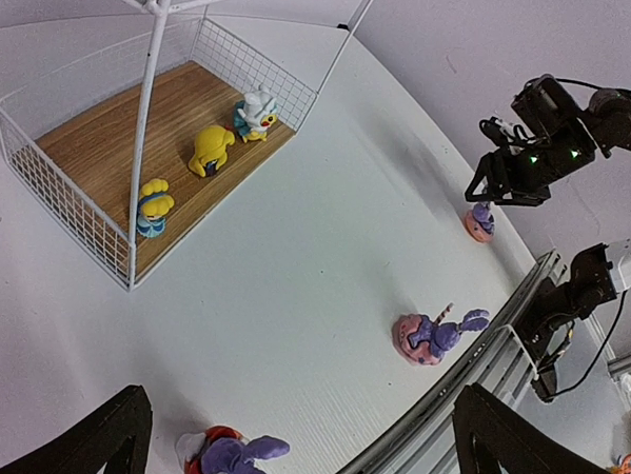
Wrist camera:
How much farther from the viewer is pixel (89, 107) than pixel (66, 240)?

7.8 cm

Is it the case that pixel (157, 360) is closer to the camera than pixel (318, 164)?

yes

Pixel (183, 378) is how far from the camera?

25.9 cm

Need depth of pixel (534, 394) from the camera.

41.5 cm

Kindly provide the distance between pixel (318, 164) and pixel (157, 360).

31.4 cm

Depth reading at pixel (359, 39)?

84.4 cm

